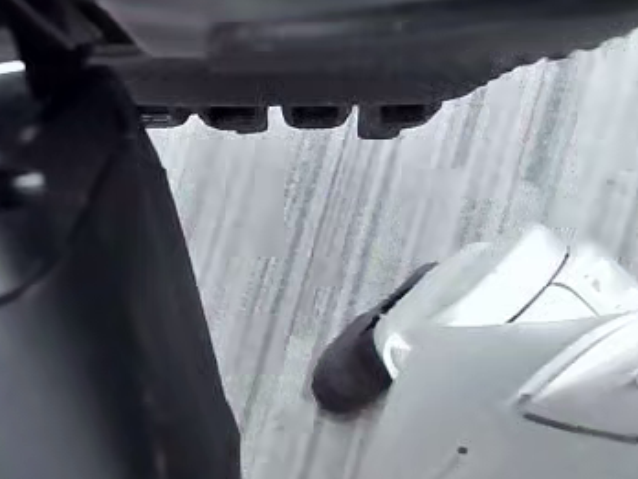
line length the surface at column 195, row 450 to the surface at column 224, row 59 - 44 millimetres
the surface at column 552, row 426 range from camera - 160 millimetres
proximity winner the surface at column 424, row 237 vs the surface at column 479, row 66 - the surface at column 479, row 66
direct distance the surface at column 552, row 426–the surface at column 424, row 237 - 528 millimetres
